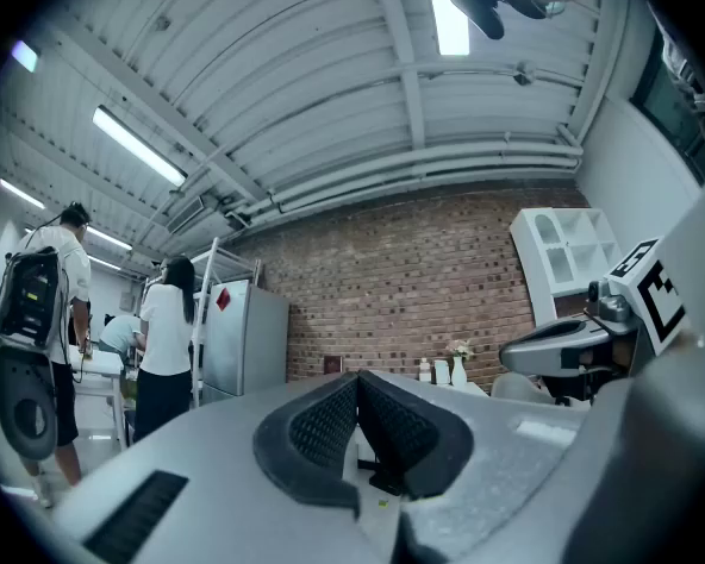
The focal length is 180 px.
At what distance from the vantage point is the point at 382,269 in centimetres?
158.8

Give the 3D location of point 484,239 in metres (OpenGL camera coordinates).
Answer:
(1.147, 0.371, -1.337)

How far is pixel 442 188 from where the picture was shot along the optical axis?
5.302ft

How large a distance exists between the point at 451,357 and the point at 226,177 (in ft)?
9.195

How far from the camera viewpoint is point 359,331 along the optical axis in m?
1.503

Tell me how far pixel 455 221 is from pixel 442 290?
678 mm

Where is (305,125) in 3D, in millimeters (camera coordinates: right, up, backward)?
(-465, 1503, -1384)

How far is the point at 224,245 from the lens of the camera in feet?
8.687

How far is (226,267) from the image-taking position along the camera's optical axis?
187.2 centimetres

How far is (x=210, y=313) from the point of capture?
1.347m

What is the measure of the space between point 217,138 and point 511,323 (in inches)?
127.17

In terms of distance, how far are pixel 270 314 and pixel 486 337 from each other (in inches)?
69.47

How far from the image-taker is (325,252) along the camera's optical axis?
73.32 inches

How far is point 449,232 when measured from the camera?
4.815 feet

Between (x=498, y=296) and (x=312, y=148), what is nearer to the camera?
(x=498, y=296)

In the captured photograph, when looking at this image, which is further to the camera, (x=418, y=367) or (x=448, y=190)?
(x=448, y=190)

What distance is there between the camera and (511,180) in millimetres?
1366

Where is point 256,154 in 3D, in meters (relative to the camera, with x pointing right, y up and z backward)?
(-1.074, 1.416, -1.626)

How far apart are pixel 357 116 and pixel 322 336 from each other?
207.2cm

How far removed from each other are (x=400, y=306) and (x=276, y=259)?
1.536 meters

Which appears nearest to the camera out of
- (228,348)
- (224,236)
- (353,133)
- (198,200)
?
(228,348)

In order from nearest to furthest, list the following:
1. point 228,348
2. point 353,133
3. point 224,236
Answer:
point 228,348, point 353,133, point 224,236

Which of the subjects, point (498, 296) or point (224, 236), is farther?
point (224, 236)
